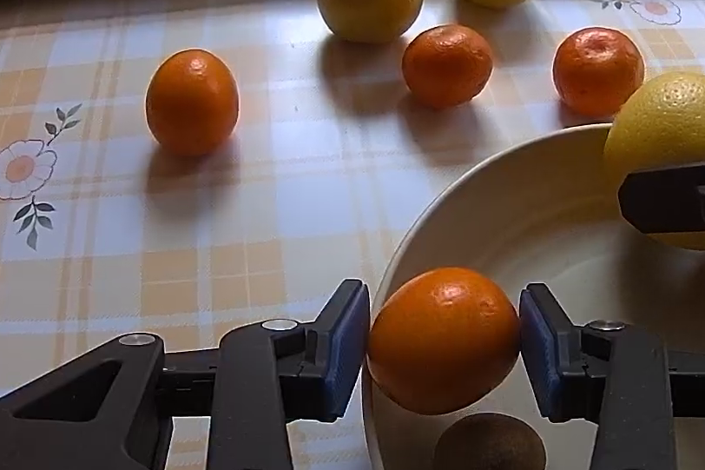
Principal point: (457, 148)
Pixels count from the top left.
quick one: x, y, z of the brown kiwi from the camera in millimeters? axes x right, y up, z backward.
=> (13, -77, -153)
